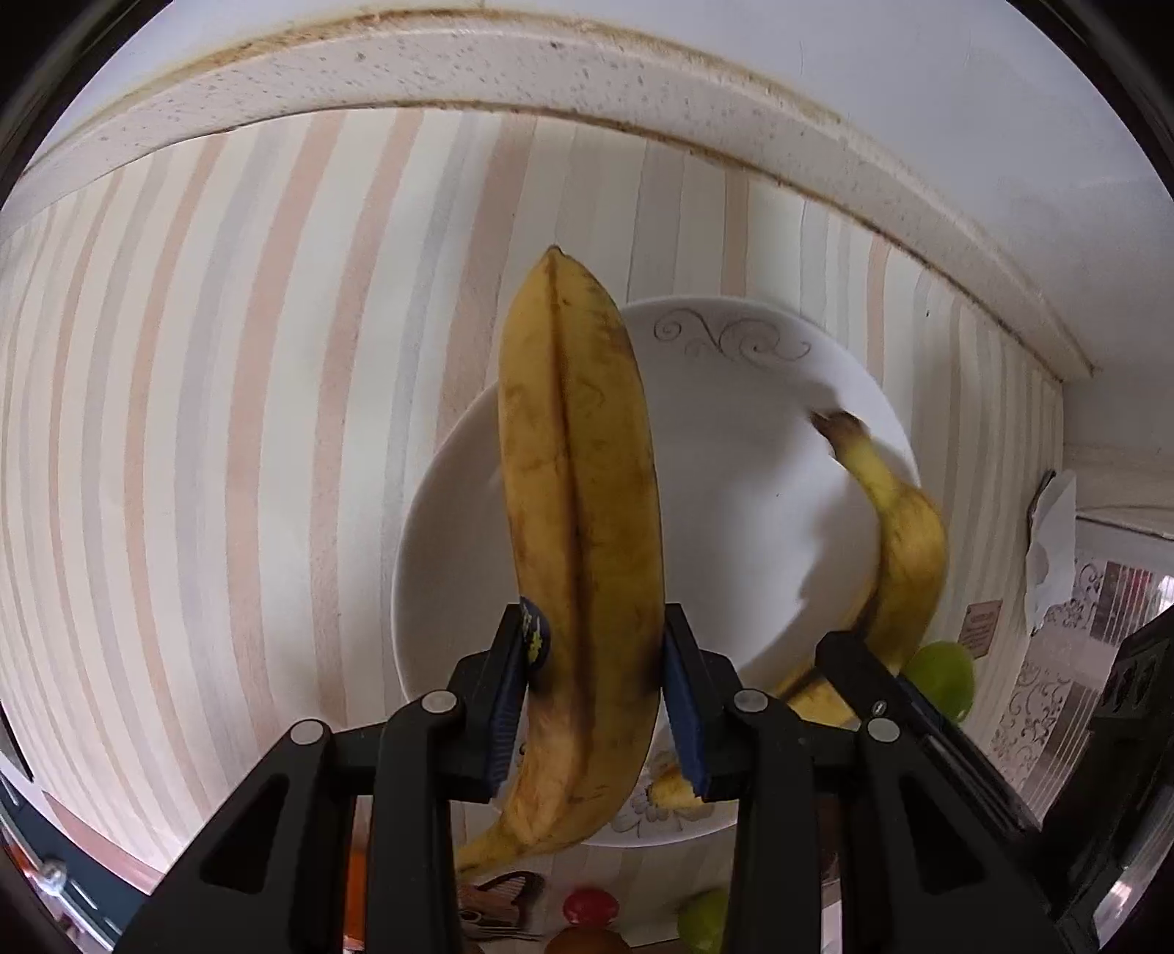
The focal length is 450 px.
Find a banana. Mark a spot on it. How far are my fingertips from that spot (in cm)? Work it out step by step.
Where the fingertips would meet: pixel (588, 615), depth ~ 13.1 cm
Banana: pixel (580, 558), depth ~ 8.6 cm
Ahead = object depth - fingertip depth = 8.6 - 13.1 = -4.5 cm
Right of the fingertips ~ -0.1 cm
Down from the fingertips ~ -2.3 cm
Straight-line distance = sqrt(ahead**2 + right**2 + down**2) = sqrt((-4.5)**2 + (-0.1)**2 + (-2.3)**2) = 5.1 cm
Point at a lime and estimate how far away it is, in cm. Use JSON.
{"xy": [943, 679], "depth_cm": 17.2}
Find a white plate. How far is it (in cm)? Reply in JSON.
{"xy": [456, 558], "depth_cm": 12.4}
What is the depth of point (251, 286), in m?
0.117
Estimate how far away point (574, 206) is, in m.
0.140
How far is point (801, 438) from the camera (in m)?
0.155
